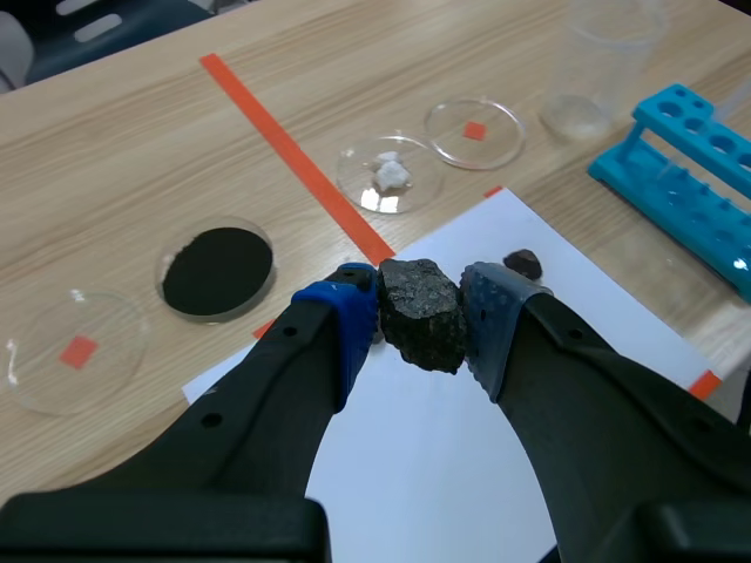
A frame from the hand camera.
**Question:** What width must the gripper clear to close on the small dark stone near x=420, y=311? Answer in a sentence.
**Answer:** From the image, the width of the small dark stone near x=420, y=311 is estimated at 2.5 centimeters.

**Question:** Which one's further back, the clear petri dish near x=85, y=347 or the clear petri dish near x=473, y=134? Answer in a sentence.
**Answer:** Ranking the clear petri dish near x=85, y=347 and the clear petri dish near x=473, y=134 by depth, the farther comes out as the clear petri dish near x=473, y=134.

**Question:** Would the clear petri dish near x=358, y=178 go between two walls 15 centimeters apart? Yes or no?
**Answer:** yes

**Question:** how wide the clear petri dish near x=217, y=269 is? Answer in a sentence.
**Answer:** From the image, the width of the clear petri dish near x=217, y=269 is estimated at 8.8 centimeters.

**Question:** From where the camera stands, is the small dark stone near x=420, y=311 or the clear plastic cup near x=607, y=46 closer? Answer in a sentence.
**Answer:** When the small dark stone near x=420, y=311 and the clear plastic cup near x=607, y=46 are compared by distance to the camera, the closer is the small dark stone.

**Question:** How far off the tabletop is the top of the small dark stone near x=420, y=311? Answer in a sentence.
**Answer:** The top of the small dark stone near x=420, y=311 is 17.4 centimeters above the tabletop.

